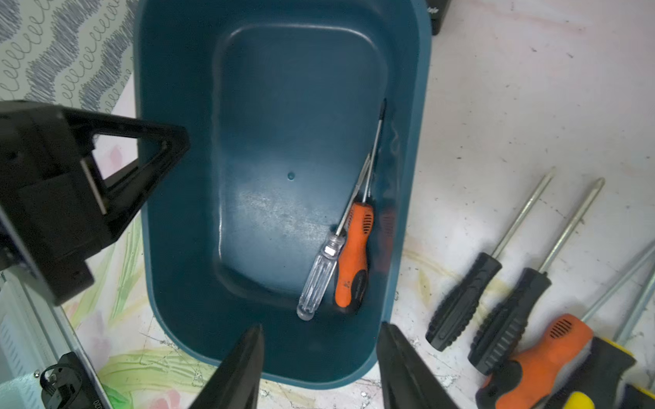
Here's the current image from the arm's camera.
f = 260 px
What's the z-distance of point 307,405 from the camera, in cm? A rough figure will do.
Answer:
24 cm
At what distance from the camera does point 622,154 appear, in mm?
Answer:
180 mm
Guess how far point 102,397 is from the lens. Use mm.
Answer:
317 mm
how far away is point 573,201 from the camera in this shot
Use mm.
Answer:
187 mm
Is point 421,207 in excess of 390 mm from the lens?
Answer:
No
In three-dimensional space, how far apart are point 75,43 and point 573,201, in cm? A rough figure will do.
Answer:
57 cm
